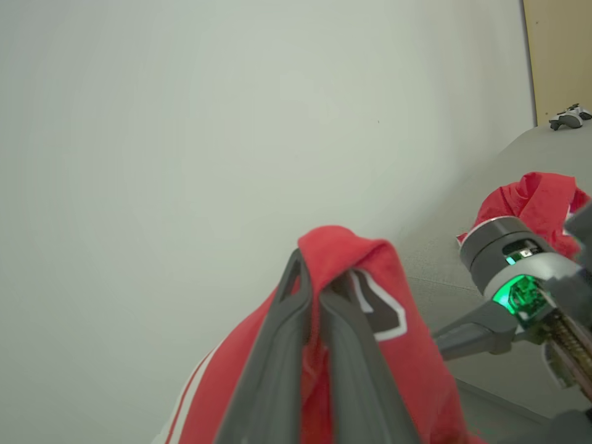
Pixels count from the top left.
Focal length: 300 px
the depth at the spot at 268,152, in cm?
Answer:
Its depth is about 77.4 cm.
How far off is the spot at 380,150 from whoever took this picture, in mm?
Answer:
I'd estimate 989 mm.
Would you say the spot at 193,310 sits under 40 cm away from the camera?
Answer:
no
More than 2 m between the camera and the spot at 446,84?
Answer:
no
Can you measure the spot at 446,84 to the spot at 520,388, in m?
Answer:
It comes to 1.095 m.
